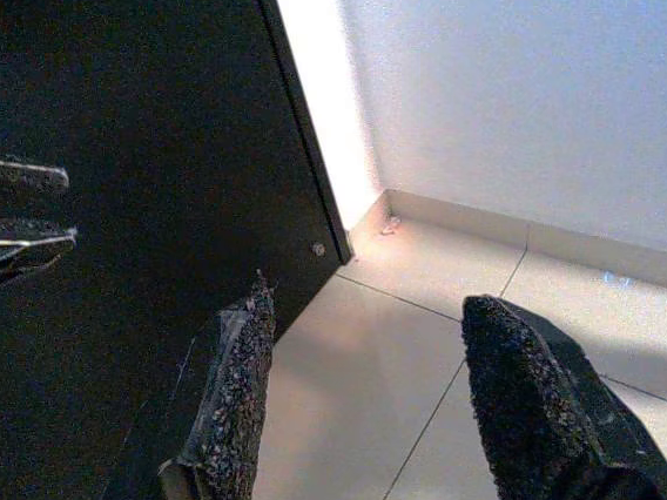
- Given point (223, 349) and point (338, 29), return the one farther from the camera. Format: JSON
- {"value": "point (338, 29)"}
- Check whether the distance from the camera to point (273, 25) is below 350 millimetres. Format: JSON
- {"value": false}
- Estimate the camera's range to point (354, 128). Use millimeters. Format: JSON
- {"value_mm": 1048}
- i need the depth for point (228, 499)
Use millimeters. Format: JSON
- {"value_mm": 75}
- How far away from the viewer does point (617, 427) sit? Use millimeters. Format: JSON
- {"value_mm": 69}
